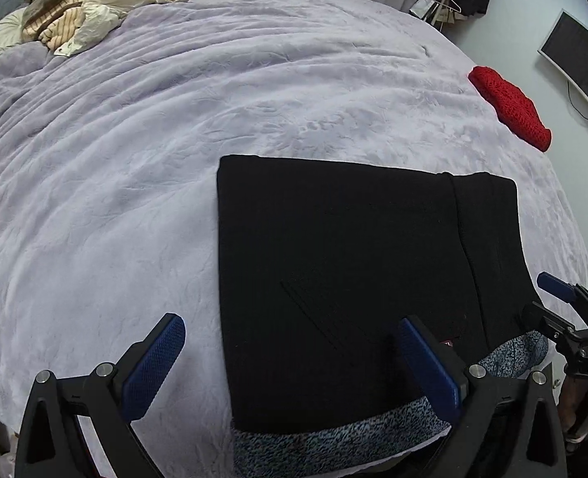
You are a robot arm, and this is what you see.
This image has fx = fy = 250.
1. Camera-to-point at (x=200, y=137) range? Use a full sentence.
The point at (x=200, y=137) has a depth from the camera of 0.229 metres.
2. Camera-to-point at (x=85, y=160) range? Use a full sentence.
The point at (x=85, y=160) has a depth from the camera of 0.196 metres.
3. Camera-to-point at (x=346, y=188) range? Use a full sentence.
The point at (x=346, y=188) has a depth from the camera of 0.166 metres.
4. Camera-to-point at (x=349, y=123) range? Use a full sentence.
The point at (x=349, y=123) has a depth from the camera of 0.268 metres.
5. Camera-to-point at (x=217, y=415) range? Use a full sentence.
The point at (x=217, y=415) has a depth from the camera of 0.122 metres.
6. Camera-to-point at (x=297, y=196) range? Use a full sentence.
The point at (x=297, y=196) has a depth from the camera of 0.161 metres.
